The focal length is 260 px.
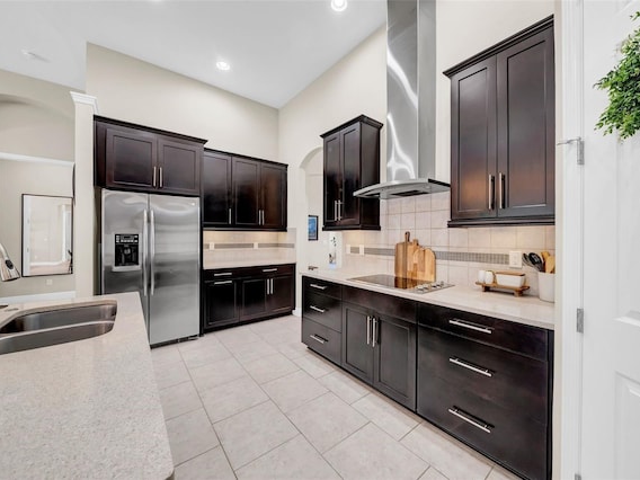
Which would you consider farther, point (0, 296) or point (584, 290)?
point (0, 296)

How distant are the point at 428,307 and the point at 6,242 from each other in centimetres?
741

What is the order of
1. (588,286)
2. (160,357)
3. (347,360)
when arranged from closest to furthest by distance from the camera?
(588,286) → (347,360) → (160,357)

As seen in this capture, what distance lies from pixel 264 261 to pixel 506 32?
151 inches

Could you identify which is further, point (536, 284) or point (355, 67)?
point (355, 67)

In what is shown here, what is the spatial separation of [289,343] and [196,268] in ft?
5.04

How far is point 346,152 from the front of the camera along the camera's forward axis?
9.68 feet

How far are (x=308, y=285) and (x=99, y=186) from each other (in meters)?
2.56

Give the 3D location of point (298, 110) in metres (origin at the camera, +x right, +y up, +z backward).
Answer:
(-0.37, 2.19, -4.43)

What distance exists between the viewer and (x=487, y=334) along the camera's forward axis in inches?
59.1

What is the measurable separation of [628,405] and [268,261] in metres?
3.88

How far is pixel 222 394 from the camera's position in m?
2.24

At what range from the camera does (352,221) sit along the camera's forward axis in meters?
2.90

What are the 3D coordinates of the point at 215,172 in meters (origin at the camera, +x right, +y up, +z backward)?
(-1.52, 0.98, -3.84)

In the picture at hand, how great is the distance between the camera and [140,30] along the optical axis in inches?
123

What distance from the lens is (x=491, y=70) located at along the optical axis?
1.76m

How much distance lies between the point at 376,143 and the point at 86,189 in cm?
325

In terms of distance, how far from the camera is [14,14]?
9.58 feet

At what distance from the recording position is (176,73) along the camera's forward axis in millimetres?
3873

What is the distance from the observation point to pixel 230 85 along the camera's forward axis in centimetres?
417

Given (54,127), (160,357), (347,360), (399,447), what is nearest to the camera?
(399,447)

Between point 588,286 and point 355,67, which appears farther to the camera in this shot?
point 355,67

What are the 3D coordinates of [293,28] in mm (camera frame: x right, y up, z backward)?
(-310, 2510, -3093)
